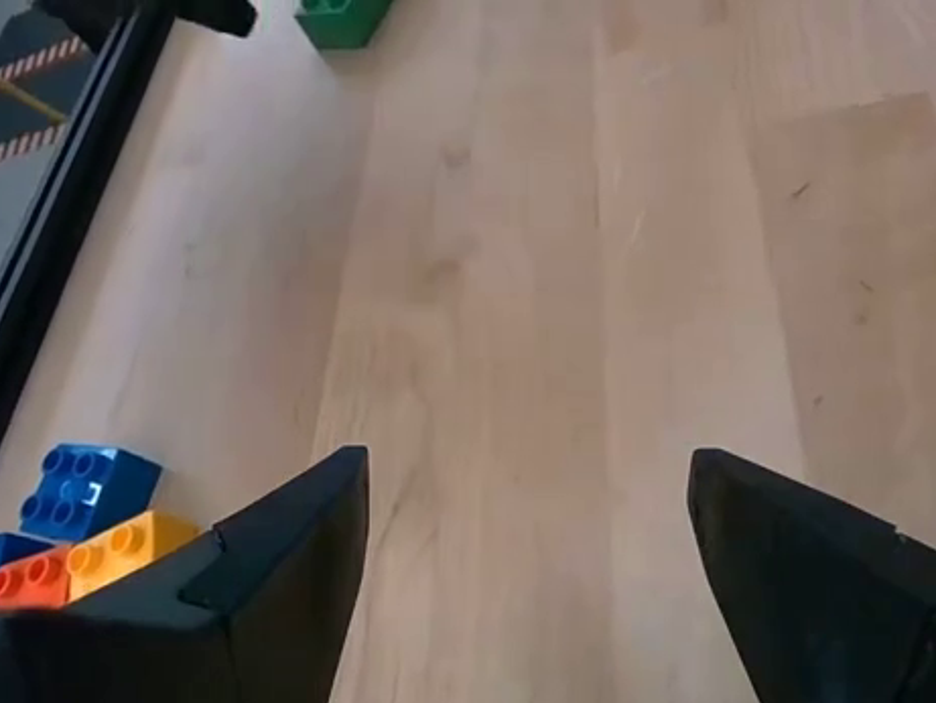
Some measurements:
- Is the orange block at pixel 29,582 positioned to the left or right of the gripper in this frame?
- Left.
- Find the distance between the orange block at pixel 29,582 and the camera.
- Approx. 7.8 inches.
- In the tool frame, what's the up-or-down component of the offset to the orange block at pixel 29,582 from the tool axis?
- Down: 2.9 inches.
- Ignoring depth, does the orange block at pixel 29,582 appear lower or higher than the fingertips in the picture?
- Lower.
